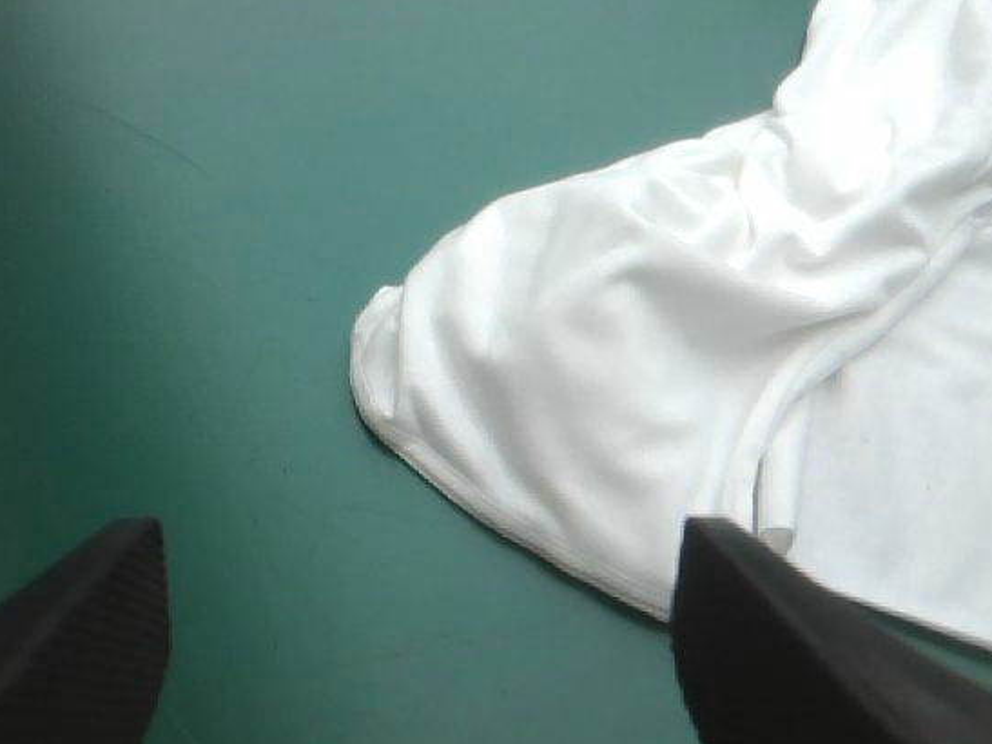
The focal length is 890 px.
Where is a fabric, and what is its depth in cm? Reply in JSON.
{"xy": [592, 365], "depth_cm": 27.7}
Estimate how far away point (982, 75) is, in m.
0.36
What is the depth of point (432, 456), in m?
0.29
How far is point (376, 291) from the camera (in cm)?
33.3
